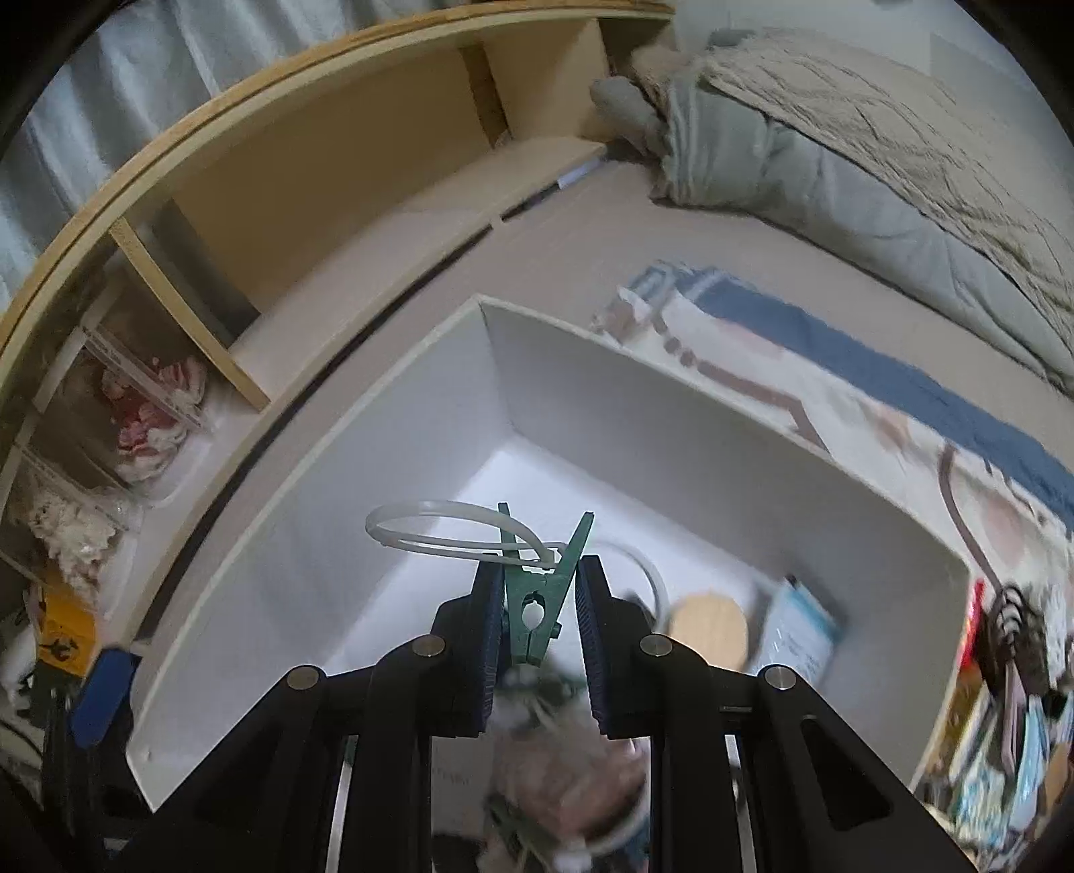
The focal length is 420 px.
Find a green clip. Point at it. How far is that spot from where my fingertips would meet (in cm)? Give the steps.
Where the fingertips would meet: at (543, 575), depth ≈ 12.9 cm
Green clip: at (523, 586), depth ≈ 11.5 cm
Forward = object depth − fingertip depth = 11.5 − 12.9 = -1.4 cm
Right of the fingertips ≈ -0.6 cm
Down from the fingertips ≈ -0.1 cm
Total distance = √(forward² + right² + down²) = √((-1.4)² + (-0.6)² + (-0.1)²) = 1.5 cm
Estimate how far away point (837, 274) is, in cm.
35.1
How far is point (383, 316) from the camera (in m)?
0.419
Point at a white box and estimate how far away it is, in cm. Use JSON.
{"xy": [516, 407], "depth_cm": 24.9}
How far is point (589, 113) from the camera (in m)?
0.530
